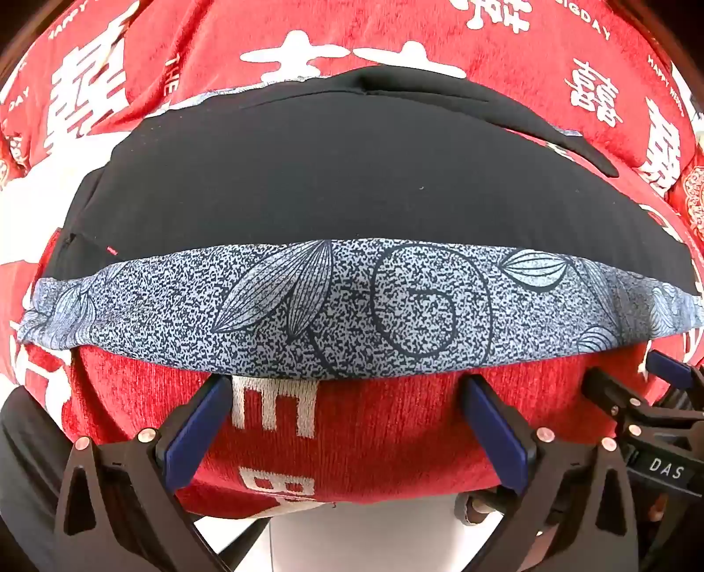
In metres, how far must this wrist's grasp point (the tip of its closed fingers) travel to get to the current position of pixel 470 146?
0.166

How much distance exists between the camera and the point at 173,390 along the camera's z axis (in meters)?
0.094

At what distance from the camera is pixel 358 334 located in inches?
3.33

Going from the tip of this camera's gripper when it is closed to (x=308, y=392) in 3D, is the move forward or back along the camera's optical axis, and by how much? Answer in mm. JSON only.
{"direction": "back", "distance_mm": 35}

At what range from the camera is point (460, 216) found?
0.418 ft

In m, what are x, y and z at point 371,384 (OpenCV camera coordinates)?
(0.009, 0.032, 0.097)

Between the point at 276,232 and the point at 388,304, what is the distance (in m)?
0.064

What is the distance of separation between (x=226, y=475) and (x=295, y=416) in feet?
0.164

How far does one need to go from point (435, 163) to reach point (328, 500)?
0.192 meters

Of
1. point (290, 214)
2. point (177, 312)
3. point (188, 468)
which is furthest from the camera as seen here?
point (290, 214)

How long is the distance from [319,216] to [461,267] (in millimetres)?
68

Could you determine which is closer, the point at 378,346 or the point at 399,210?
the point at 378,346

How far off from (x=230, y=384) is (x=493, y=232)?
144mm

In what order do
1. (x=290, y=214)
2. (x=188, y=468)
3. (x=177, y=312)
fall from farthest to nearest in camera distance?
(x=290, y=214) → (x=177, y=312) → (x=188, y=468)

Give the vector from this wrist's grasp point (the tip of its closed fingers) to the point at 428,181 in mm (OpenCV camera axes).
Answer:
(46, -99, 4)

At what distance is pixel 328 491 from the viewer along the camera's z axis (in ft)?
0.325

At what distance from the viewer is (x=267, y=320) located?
0.284ft

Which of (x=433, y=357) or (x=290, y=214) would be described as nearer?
(x=433, y=357)

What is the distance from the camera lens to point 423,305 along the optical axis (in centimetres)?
8.6

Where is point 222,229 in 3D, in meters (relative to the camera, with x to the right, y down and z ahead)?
(-0.060, -0.033, 0.118)

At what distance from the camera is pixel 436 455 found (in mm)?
98

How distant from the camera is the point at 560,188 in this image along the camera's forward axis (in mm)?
149

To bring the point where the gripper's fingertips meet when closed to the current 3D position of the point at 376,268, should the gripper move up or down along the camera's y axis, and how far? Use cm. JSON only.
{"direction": "up", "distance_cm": 4.5}

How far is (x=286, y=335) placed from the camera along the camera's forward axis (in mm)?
85

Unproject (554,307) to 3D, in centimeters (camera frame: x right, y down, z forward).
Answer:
(8.5, 0.3, 8.6)
